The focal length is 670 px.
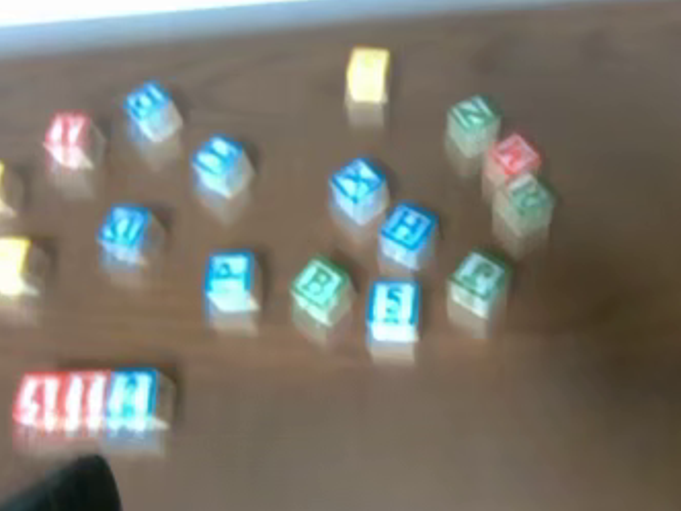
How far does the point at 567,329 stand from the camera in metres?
0.427

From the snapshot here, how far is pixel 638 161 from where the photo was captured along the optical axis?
18.68 inches

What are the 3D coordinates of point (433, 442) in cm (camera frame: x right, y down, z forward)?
(5.9, 11.6, 41.2)

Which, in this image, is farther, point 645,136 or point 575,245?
point 645,136

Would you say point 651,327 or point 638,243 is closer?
point 651,327

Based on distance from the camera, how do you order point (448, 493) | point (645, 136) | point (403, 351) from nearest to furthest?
point (448, 493) < point (403, 351) < point (645, 136)

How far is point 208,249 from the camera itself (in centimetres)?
50.9

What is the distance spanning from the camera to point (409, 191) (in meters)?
0.499

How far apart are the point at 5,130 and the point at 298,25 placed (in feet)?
0.863

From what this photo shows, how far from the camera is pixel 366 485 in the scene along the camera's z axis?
409 millimetres

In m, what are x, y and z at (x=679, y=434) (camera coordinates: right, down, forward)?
(0.207, 0.109, 0.382)

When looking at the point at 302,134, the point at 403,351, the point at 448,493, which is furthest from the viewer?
the point at 302,134

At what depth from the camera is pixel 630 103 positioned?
49.9 cm

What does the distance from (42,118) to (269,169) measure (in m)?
0.214

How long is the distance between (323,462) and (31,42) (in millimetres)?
480

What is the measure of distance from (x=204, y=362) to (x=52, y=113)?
279mm

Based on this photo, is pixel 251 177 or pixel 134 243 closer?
pixel 134 243

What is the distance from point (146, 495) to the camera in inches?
17.06

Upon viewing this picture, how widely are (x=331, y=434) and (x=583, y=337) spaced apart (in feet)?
0.573

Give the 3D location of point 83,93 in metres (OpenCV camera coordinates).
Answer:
(-0.219, -0.140, 0.607)

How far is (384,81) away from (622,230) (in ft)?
0.710

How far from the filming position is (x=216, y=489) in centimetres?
42.6

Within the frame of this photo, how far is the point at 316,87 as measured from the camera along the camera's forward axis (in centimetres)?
56.3
